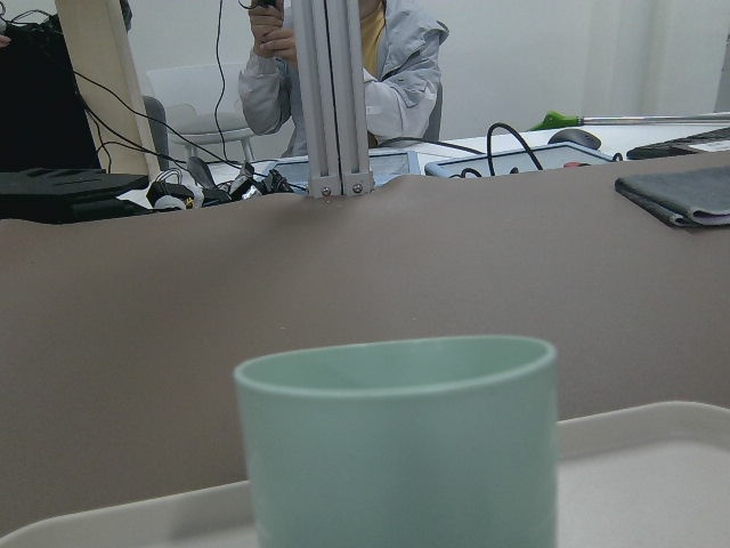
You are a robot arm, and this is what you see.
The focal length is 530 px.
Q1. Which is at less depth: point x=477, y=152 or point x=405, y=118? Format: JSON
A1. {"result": "point x=477, y=152"}

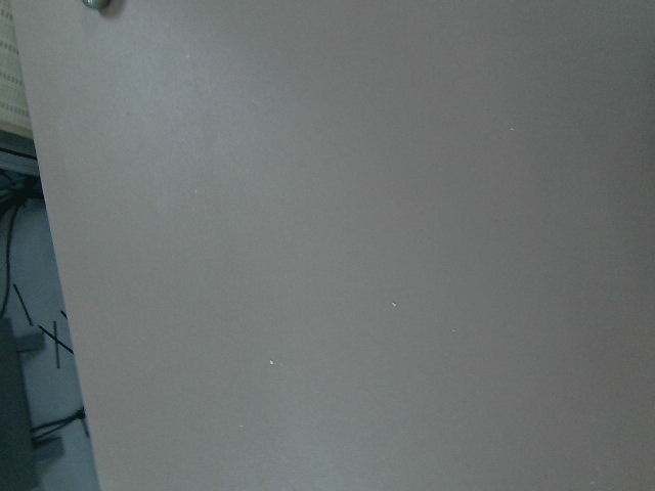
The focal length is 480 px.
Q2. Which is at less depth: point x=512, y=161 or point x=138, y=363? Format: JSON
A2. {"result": "point x=512, y=161"}

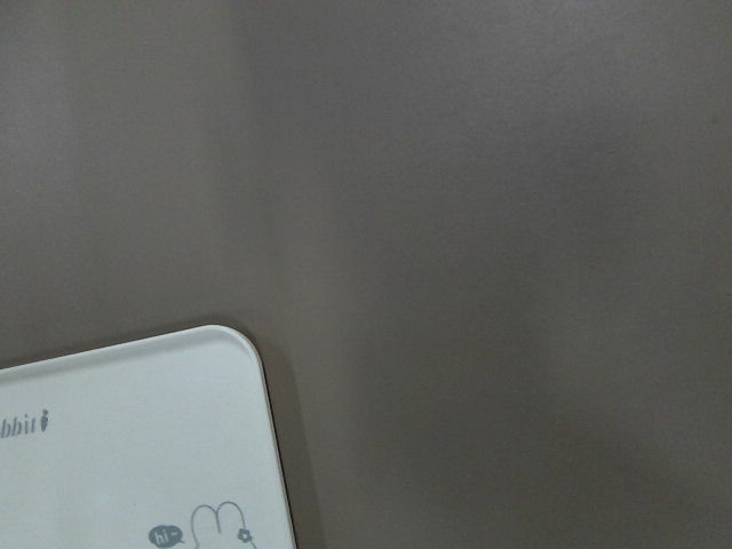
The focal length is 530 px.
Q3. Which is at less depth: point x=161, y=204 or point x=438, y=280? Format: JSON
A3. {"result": "point x=438, y=280"}

